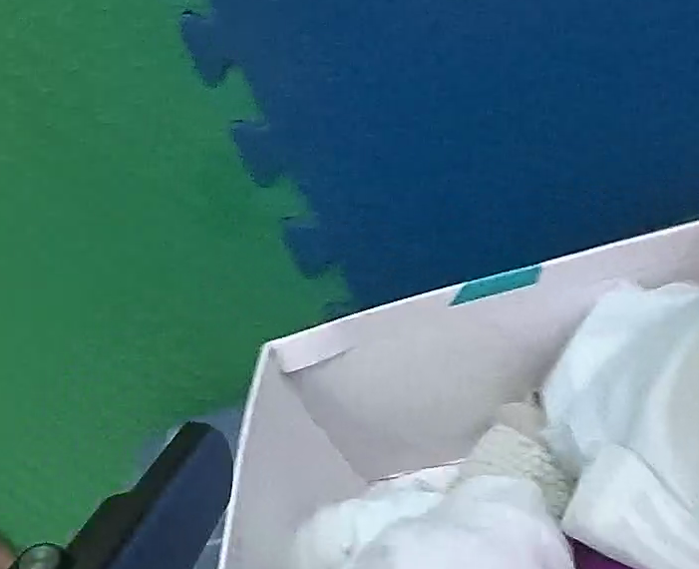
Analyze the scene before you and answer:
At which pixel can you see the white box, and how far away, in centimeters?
(255, 529), 21.7 centimeters

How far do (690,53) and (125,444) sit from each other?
1.721 feet

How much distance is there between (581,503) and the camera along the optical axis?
161 millimetres

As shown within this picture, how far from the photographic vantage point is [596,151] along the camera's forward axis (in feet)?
1.18

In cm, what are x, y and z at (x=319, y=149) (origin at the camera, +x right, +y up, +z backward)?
(-1.9, 8.0, -36.5)

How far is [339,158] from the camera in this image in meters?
0.37

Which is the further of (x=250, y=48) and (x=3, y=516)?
(x=3, y=516)

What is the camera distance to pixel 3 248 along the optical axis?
1.305 ft

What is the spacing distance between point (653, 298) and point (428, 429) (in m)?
0.13

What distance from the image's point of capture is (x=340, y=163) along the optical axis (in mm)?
370

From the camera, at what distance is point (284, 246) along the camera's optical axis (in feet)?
1.34

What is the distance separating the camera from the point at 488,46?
12.61 inches

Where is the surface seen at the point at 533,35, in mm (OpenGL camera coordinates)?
(100, 141, -316)

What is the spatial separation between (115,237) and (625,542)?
14.05 inches

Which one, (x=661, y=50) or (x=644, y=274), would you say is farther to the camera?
(x=661, y=50)

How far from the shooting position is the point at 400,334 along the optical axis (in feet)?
0.88

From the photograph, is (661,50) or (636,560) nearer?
(636,560)

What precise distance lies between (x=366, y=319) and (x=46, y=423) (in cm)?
37.5
